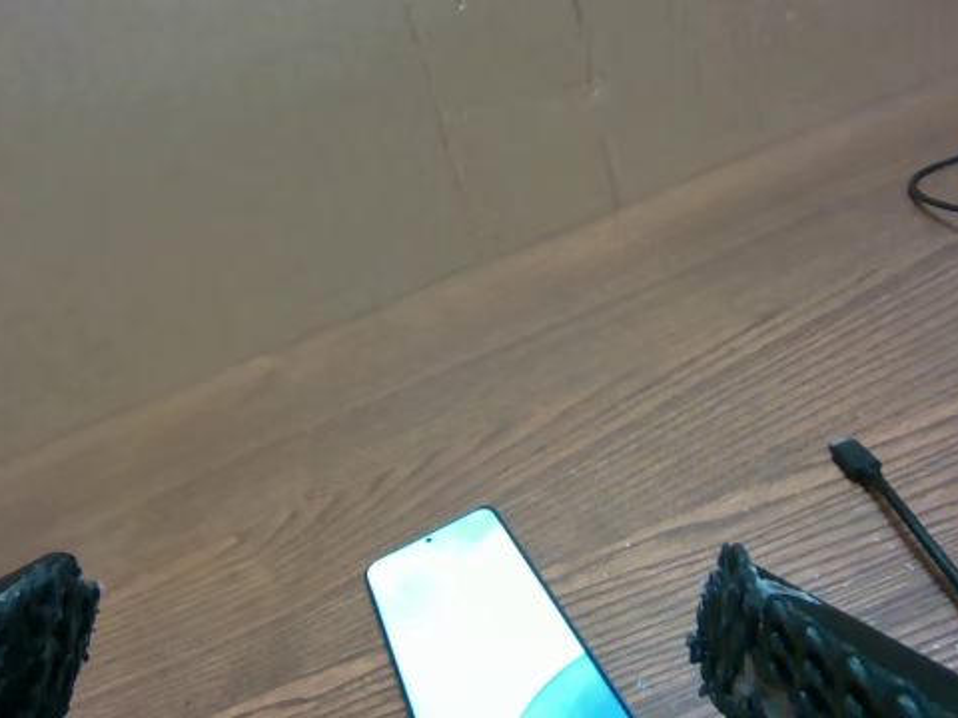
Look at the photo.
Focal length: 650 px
**Question:** Distance the end effector must still advance to draw even with the phone in cm?
**Answer:** 11.1 cm

**Question:** Tell me if the phone is further right than the fingers. Yes or no?
**Answer:** Yes

**Question:** In camera terms, does the TCP go up or down to point at the phone?
**Answer:** Down

